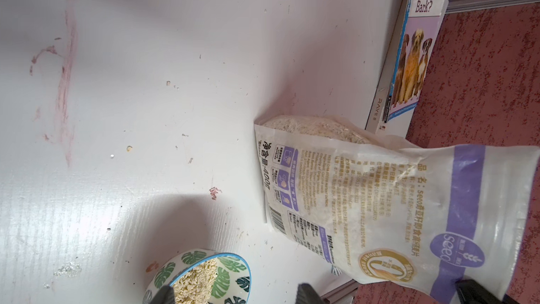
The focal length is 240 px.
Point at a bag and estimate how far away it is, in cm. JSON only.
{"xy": [413, 216], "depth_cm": 18.0}
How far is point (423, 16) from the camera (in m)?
0.419
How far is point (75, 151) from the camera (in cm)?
17.0
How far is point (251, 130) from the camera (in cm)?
27.3
